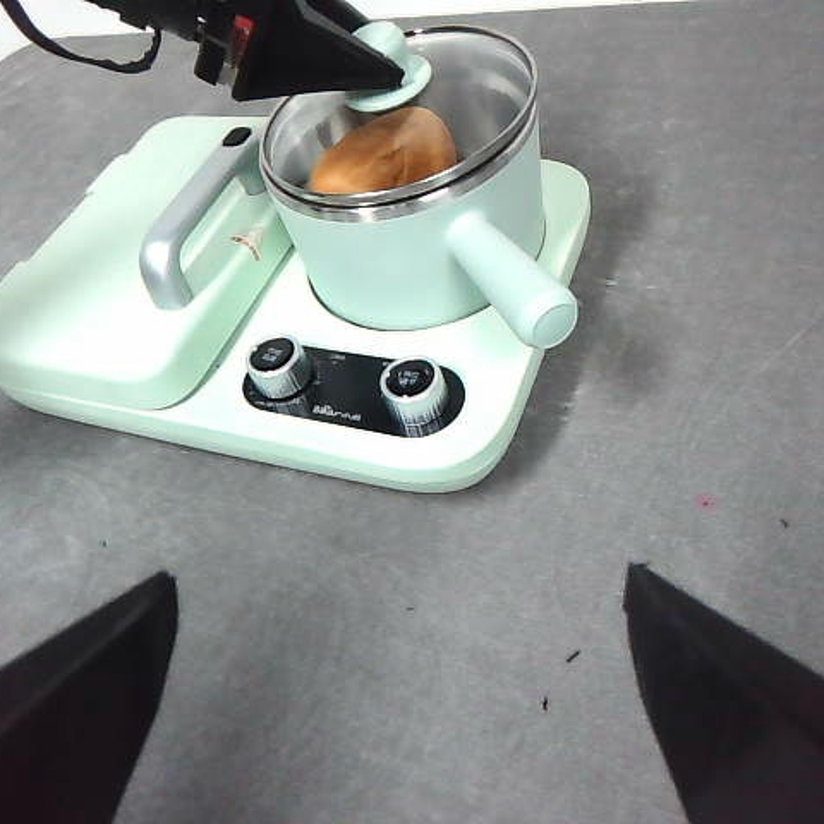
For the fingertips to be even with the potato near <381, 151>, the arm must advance 35 cm.
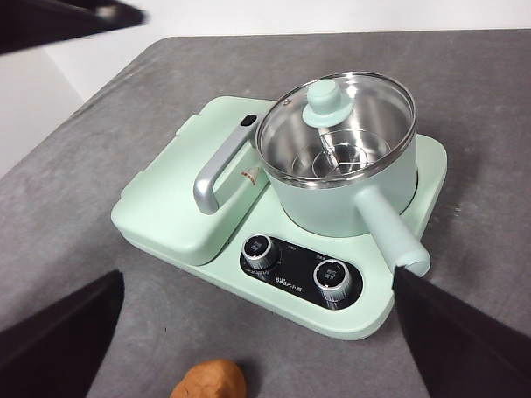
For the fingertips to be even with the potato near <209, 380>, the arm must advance 17 cm.
